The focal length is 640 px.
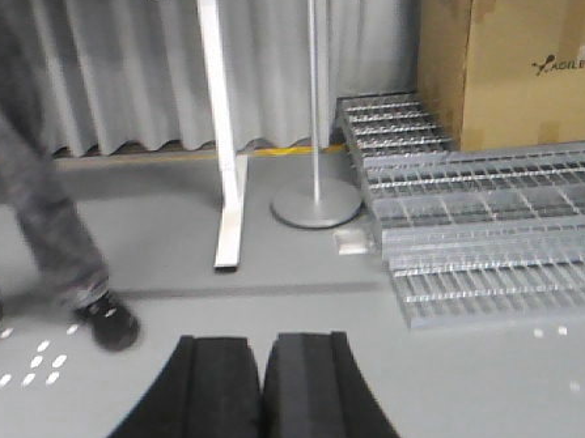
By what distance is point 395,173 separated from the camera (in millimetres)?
1712

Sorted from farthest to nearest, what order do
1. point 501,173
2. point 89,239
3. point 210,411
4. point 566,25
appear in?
1. point 501,173
2. point 566,25
3. point 89,239
4. point 210,411

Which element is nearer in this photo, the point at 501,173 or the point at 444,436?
the point at 444,436

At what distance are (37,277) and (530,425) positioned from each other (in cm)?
122.7

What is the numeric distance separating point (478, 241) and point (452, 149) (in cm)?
29.8

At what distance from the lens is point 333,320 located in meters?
1.485

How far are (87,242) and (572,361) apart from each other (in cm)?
105.7

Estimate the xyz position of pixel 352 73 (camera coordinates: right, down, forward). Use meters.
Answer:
(0.211, -0.513, 2.284)

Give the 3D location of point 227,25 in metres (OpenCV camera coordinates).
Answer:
(-0.211, -0.625, 2.070)

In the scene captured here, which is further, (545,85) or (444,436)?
(545,85)

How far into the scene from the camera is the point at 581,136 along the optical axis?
5.644 ft

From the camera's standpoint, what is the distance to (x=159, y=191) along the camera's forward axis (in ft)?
6.766

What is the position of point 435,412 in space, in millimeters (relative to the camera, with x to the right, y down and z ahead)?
(271, 370, 1254)

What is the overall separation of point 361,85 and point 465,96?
2.380 feet

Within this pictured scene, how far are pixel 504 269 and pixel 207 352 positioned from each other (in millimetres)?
1568

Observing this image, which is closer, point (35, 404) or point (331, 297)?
point (35, 404)

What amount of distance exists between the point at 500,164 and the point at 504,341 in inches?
20.05

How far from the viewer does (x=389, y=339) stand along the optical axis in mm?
1429

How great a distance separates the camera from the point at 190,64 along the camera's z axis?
2.125m

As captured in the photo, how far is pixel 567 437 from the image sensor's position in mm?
1194

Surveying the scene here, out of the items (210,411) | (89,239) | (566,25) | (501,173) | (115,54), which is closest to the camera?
(210,411)

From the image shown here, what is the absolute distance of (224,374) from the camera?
0.113m

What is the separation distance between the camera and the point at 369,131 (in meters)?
1.881
